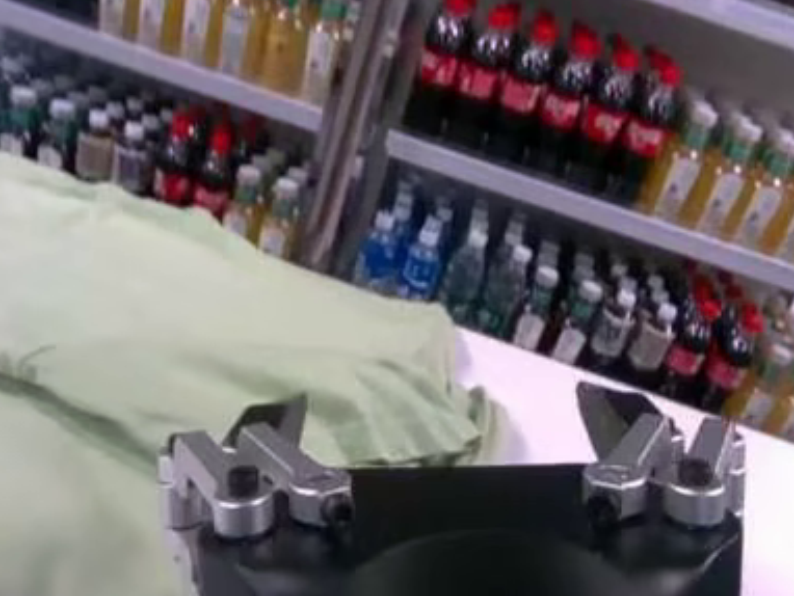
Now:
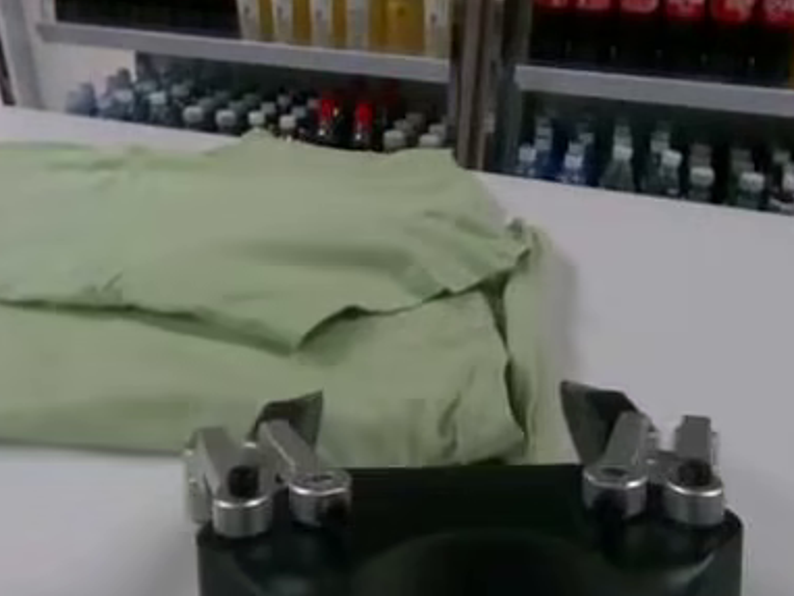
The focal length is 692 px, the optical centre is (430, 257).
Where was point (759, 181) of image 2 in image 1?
[597, 292]
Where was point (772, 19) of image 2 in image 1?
[633, 146]
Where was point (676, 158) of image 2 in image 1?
[526, 255]
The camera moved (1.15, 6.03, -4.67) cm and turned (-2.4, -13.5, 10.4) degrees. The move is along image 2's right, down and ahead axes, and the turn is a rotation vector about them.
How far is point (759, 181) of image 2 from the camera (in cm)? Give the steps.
Same point in image 1: (597, 292)
Lens distortion: small
Without the rotation = (597, 292) rotated by (2.4, 13.5, -10.4) degrees = (784, 216)
Shift in y = 216 − 181 = 35 px
Pixels from centre = 216 − 257 = -41 px
Depth = (focal length × move down − pixels from centre × move ahead) ÷ shift = (692 × 6.03 − (-41) × (-4.67)) ÷ 35 = (4172.76 − 191.47) ÷ 35 = 3981.29 ÷ 35 = 113.8 cm
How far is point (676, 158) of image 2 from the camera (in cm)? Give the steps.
Same point in image 1: (526, 255)
Lens distortion: small
Without the rotation = (526, 255) rotated by (2.4, 13.5, -10.4) degrees = (696, 191)
Shift in y = 191 − 158 = 33 px
Pixels from centre = 191 − 257 = -66 px
Depth = (focal length × move down − pixels from centre × move ahead) ÷ shift = (692 × 6.03 − (-66) × (-4.67)) ÷ 33 = (4172.76 − 308.22) ÷ 33 = 3864.54 ÷ 33 = 117.1 cm
